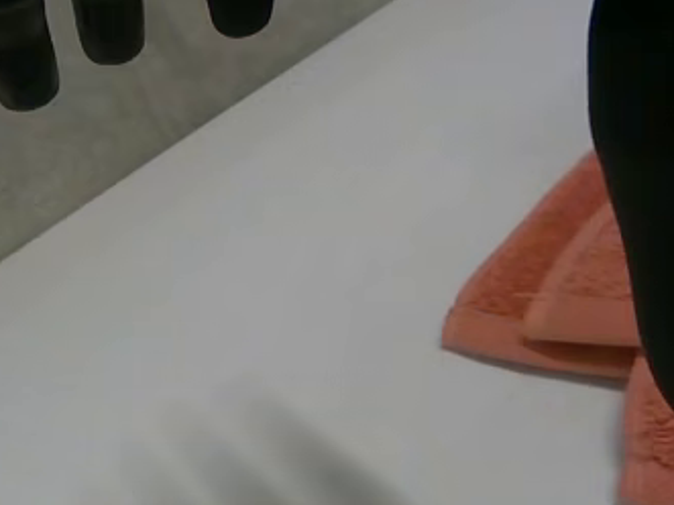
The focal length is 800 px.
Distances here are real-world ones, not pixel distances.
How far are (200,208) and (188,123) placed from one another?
186 mm

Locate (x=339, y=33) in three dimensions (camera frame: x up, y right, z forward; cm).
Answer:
(21.4, 0.0, 81.9)

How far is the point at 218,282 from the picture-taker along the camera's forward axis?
48.6 centimetres

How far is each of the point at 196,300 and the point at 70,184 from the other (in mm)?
294

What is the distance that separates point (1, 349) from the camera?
533 mm

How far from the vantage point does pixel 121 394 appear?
0.420 metres

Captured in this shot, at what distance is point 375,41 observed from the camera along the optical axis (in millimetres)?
749

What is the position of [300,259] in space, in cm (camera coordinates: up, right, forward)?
(-0.5, -2.2, 47.1)

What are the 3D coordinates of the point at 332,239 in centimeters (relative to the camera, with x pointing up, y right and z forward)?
(0.7, -0.3, 47.8)

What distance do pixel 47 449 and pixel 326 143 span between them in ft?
0.999

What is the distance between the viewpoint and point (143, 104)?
0.734m

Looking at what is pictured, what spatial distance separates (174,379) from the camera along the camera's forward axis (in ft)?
1.351

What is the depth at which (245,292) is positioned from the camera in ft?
1.521

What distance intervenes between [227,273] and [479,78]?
232 millimetres

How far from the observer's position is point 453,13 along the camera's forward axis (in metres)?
0.723

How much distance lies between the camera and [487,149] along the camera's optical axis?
0.494 meters

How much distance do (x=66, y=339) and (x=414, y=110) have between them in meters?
0.287
